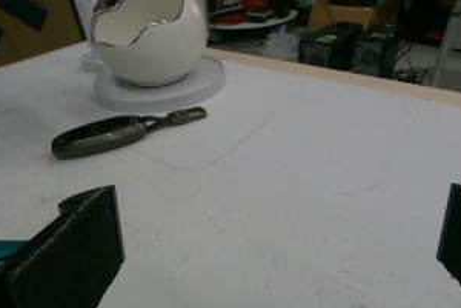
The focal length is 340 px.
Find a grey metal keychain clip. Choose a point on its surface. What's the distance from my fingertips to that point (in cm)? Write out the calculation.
Where the fingertips would meet: pixel (270, 204), depth: about 11.2 cm
Grey metal keychain clip: pixel (105, 134), depth: about 31.2 cm
Ahead = object depth - fingertip depth = 31.2 - 11.2 = 20.0 cm
Right of the fingertips: about -13.8 cm
Down from the fingertips: about -5.3 cm
Total distance = sqrt(ahead^2 + right^2 + down^2) = sqrt(20.0^2 + (-13.8)^2 + (-5.3)^2) = 24.9 cm
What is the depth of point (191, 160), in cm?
29.8
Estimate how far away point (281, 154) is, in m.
0.30
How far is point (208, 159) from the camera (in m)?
0.30
